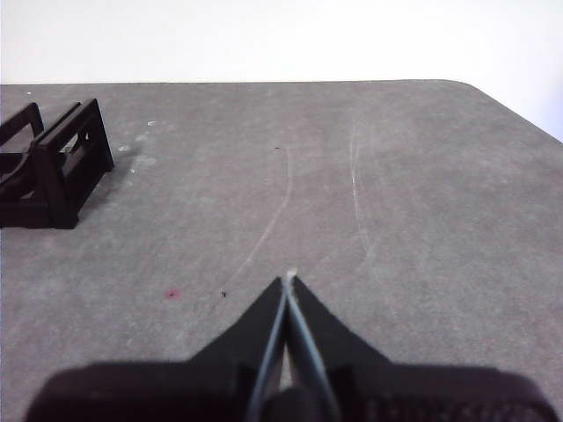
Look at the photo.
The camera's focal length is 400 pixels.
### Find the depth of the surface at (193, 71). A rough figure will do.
Approximately 0.69 m

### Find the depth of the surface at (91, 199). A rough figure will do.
Approximately 0.39 m

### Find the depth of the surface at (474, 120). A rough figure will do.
Approximately 0.58 m

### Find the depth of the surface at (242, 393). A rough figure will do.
Approximately 0.06 m

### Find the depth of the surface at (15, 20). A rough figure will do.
Approximately 0.63 m

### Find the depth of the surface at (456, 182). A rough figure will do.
Approximately 0.42 m

